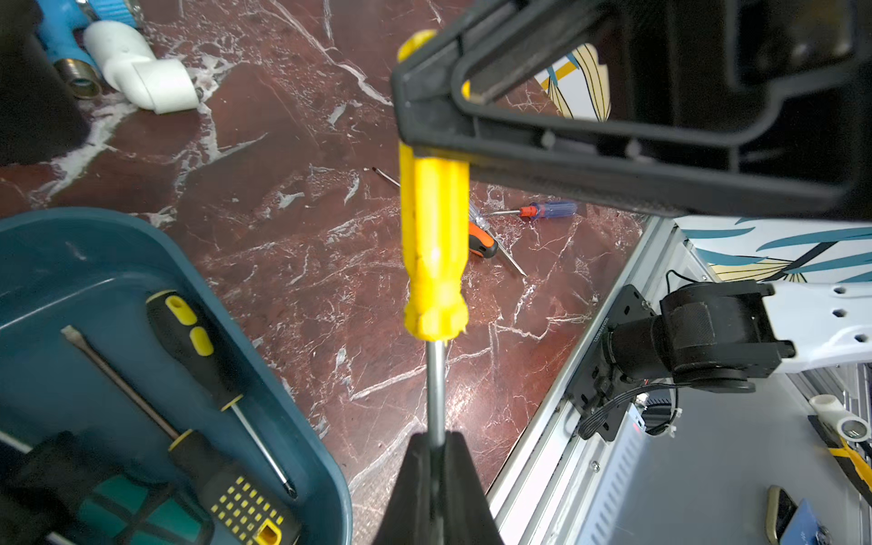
**Question:** In a 1x2 grid whose cells are indexed by increasing x, which cell contains the teal storage box seen at (86, 264), column 1 or column 0?
[1] column 0
[2] column 1
**Answer:** 1

**Question:** If only the left half of the picture were kept, would the thin shaft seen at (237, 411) be cropped out?
[1] yes
[2] no
**Answer:** 2

**Question:** If the camera swivels sideways, in which direction, left or right, does the teal storage box seen at (86, 264) get centred before it is lost?
[1] right
[2] left
**Answer:** 2

**Question:** Would moving the gripper left in the camera's view bring it closer to the thin shaft?
[1] yes
[2] no
**Answer:** 1

